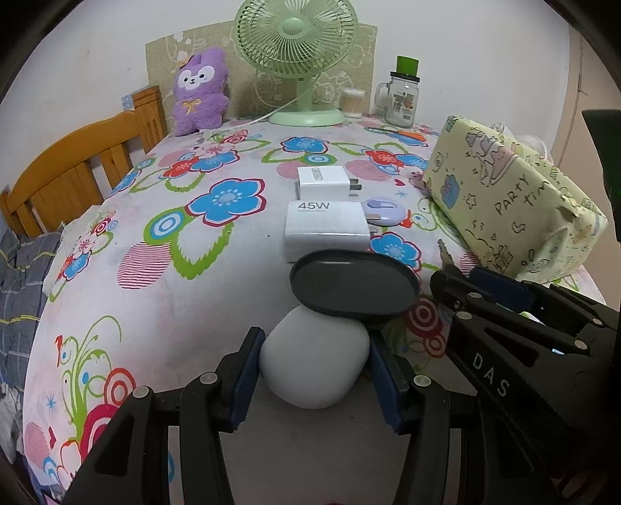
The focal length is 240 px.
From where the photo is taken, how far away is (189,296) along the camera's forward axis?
0.480 ft

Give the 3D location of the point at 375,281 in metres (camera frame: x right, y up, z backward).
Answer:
(0.035, -0.006, -0.131)

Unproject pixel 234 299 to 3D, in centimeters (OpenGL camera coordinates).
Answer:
(-5.0, -1.8, -14.7)

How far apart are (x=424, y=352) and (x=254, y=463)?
0.111 metres

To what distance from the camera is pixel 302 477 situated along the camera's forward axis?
80 mm

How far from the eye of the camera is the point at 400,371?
78mm

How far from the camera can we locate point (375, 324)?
0.385 ft

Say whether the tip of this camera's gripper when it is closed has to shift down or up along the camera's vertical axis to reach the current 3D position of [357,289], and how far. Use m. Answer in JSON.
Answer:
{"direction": "up", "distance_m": 0.025}

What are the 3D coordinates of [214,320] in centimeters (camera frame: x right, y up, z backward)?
(-6.0, -3.0, -13.5)

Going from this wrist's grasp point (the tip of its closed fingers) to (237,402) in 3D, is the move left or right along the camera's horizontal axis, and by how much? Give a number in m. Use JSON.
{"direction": "left", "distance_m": 0.025}

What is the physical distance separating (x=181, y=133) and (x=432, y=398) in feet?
1.991

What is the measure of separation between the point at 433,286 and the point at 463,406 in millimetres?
102

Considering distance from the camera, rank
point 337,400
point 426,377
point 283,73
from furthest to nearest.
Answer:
1. point 283,73
2. point 337,400
3. point 426,377

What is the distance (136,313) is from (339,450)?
0.154 meters

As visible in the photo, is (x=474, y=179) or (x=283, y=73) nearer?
(x=474, y=179)

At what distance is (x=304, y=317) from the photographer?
112 millimetres

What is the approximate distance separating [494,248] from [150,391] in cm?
22.6

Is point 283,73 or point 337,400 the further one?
point 283,73

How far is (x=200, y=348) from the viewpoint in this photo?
4.83 inches

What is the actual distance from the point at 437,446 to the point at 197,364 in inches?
4.78

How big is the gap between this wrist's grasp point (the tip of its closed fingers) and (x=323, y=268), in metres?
0.038

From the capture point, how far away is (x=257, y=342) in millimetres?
104

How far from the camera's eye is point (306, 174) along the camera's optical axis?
0.688 ft

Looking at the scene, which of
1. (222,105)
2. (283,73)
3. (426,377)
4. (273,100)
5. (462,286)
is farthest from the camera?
(273,100)

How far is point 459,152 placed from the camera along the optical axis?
16.9cm

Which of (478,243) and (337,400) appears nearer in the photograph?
(337,400)

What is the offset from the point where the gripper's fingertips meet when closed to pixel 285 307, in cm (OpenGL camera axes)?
(-1.7, 1.3, -1.4)
